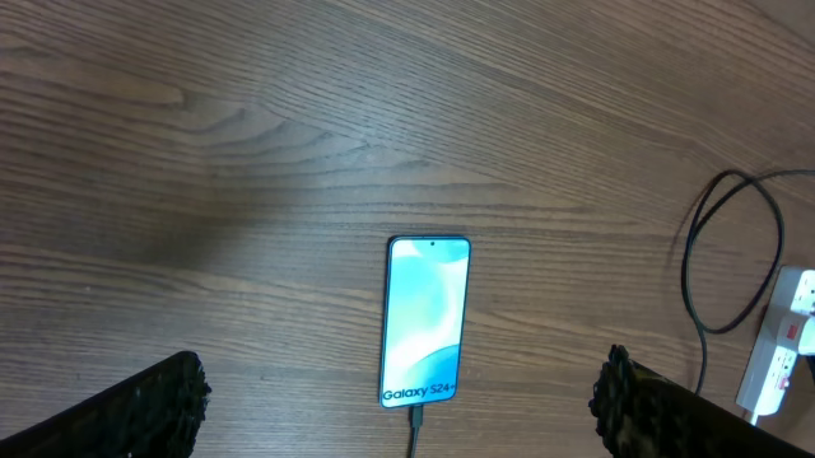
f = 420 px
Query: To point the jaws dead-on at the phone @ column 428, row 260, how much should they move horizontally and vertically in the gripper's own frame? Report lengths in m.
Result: Right by 0.017 meters / down by 0.108 meters
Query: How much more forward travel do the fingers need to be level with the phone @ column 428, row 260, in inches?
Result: 9.4 inches
